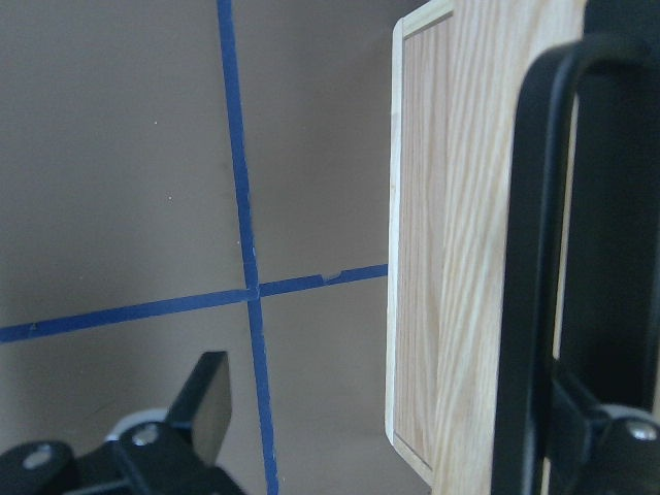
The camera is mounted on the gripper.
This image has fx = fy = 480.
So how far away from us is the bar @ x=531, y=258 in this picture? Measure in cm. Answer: ~12.2 cm
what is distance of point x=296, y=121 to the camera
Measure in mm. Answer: ~345 mm
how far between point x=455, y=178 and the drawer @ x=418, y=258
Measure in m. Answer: ~0.127 m
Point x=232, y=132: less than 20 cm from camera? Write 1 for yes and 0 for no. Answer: 0
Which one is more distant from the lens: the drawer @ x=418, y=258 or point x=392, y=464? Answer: Point x=392, y=464
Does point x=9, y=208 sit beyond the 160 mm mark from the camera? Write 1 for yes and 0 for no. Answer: 1
